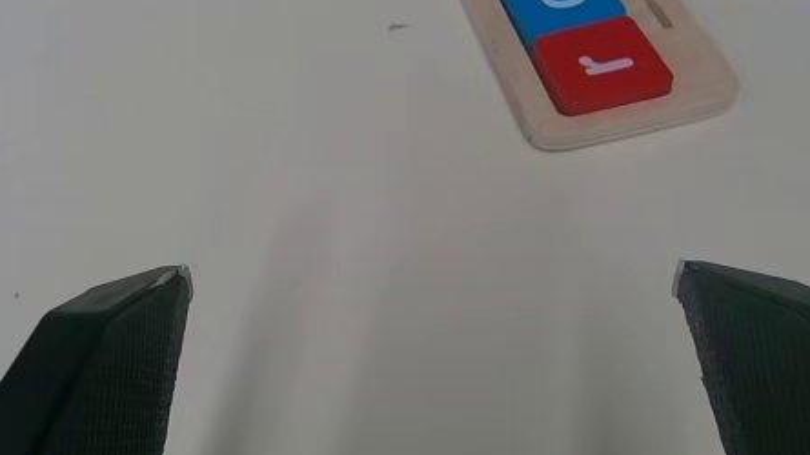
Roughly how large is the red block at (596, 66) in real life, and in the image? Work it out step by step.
Actual size: about 3.3 cm
Endpoints: (542, 79), (658, 53)
Size in pixels = sqrt((658 - 542)^2 + (79 - 53)^2) = 119 px
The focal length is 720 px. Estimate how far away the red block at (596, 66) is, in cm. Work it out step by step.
Depth = focal length * actual size / size in pixels = 720 * 3.3 / 119 = 20.0 cm
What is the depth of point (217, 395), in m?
0.160
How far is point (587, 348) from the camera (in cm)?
15.5
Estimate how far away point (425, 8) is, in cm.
23.0
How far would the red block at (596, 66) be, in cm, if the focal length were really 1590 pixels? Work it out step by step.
Depth = focal length * actual size / size in pixels = 1590 * 3.3 / 119 = 44.1 cm
